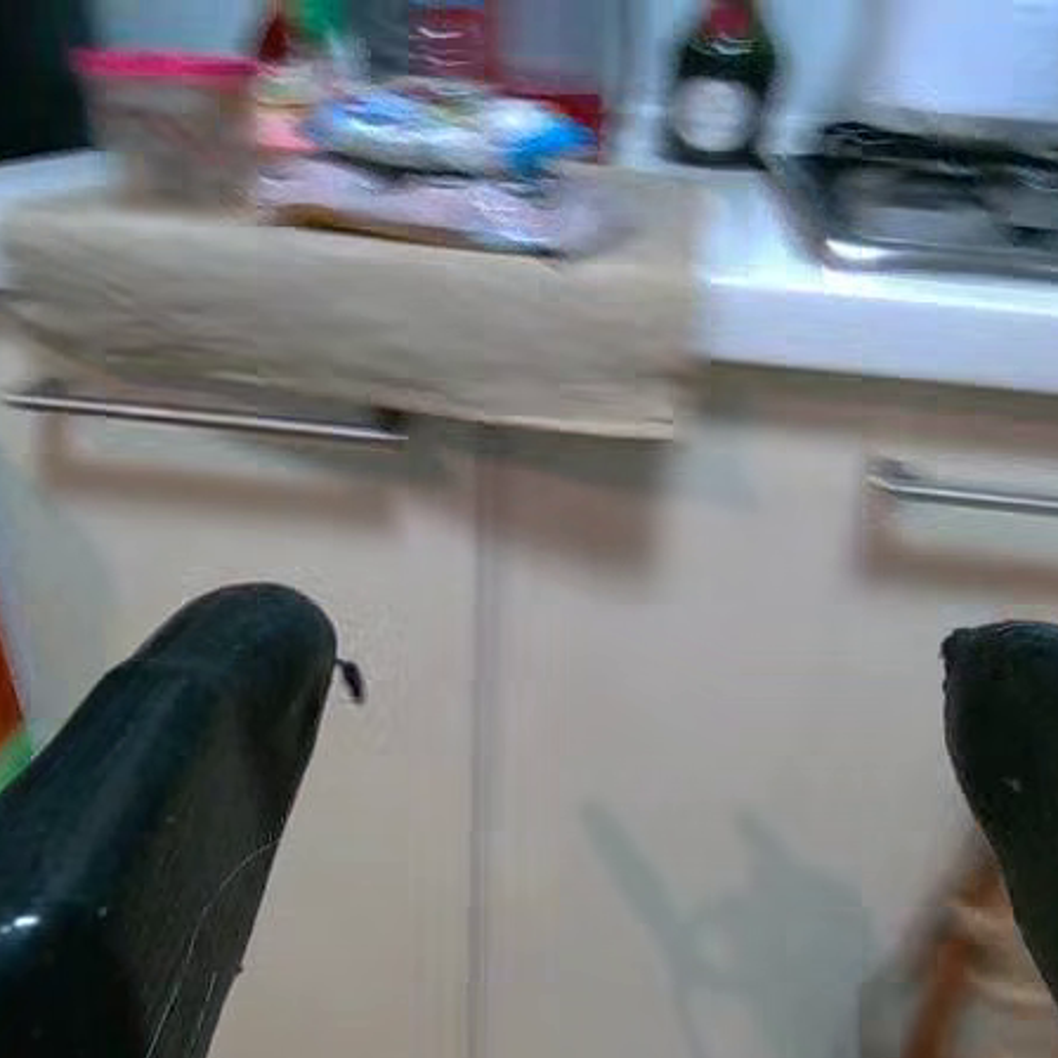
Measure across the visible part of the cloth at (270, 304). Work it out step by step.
Physical span ≈ 32.2 cm
Opposite edges: (17, 304), (690, 304)
Span in the image = 690 - 17 = 673 px
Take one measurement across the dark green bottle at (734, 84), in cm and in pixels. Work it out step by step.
Physical span ≈ 7.9 cm
Opposite edges: (676, 73), (771, 92)
Span in the image = sqrt((771 - 676)^2 + (92 - 73)^2) = 97 px
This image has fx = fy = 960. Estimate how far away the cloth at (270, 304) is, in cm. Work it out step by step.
Distance from the camera = focal length * physical span / span in the image = 960 * 32.2 / 673 = 45.9 cm
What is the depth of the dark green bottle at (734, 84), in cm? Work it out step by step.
Distance from the camera = focal length * physical span / span in the image = 960 * 7.9 / 97 = 78.2 cm
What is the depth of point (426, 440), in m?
0.481
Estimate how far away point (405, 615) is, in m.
0.535
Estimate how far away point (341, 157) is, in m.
0.435
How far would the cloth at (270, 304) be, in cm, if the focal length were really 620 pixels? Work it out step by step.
Distance from the camera = focal length * physical span / span in the image = 620 * 32.2 / 673 = 29.7 cm
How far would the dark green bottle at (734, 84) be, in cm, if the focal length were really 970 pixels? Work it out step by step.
Distance from the camera = focal length * physical span / span in the image = 970 * 7.9 / 97 = 79.0 cm
